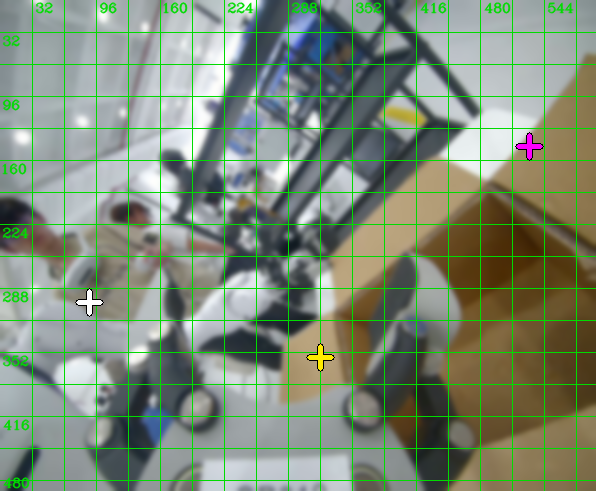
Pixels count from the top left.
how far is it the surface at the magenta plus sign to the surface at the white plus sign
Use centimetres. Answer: 111.0cm
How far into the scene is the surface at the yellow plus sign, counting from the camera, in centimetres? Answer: 29.1cm
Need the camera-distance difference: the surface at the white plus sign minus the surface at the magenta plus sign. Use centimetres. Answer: 56.1cm
